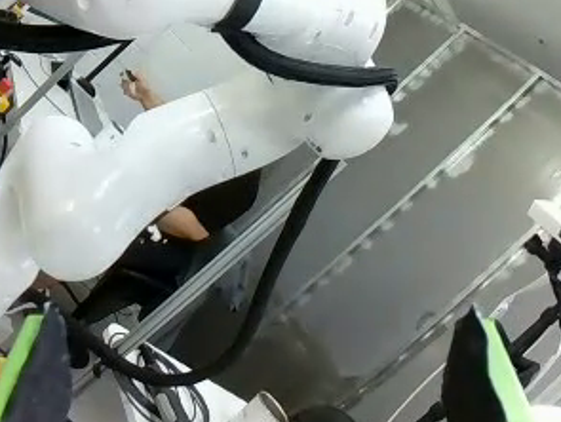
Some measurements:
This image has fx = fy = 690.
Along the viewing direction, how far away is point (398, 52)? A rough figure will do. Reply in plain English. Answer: I'd say 3.8 m.
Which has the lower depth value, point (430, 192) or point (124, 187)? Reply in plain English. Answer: Looks like point (124, 187).
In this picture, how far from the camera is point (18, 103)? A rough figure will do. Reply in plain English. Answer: Depth: 1.9 m.
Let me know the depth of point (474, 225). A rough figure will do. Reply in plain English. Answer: 2.9 m from the camera.
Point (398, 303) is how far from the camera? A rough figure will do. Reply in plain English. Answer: Approximately 2.9 m.
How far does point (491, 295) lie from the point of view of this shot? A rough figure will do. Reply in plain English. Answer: 2.7 m.
